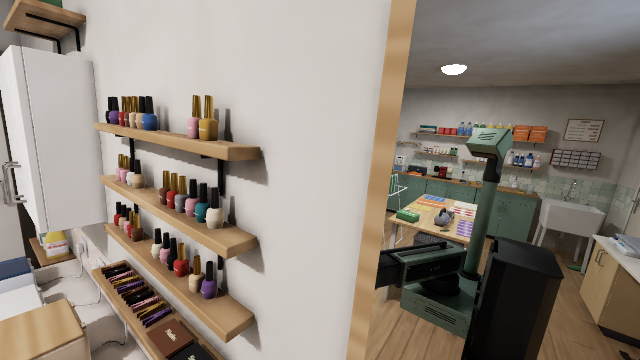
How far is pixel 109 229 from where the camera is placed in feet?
2.338

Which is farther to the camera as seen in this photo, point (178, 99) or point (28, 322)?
point (28, 322)

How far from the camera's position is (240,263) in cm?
45.4

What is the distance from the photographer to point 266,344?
43.6 centimetres

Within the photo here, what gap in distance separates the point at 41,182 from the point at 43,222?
0.130m

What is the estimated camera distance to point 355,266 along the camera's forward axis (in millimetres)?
309

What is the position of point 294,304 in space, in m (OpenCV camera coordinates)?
(-0.040, 0.193, 0.382)

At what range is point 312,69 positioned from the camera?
0.312 m

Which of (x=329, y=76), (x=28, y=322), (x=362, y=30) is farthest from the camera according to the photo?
(x=28, y=322)

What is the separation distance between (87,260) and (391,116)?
161.0 centimetres

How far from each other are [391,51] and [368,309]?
0.276 meters

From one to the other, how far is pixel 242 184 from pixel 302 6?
0.276 metres

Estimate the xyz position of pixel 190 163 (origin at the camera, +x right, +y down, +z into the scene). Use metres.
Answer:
(-0.273, -0.035, 0.517)

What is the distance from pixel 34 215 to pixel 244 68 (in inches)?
38.38

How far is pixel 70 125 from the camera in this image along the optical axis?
31.23 inches

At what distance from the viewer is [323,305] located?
1.139 feet

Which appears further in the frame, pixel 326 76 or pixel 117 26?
pixel 117 26

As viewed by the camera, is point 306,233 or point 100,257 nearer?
point 306,233

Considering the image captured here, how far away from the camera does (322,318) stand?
351mm

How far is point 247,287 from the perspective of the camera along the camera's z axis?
0.449 m

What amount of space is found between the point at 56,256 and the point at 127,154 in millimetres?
1155

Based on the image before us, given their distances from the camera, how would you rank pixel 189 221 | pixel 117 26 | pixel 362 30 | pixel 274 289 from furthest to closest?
1. pixel 117 26
2. pixel 189 221
3. pixel 274 289
4. pixel 362 30

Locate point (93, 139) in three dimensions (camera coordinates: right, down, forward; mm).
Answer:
(-778, -139, 844)
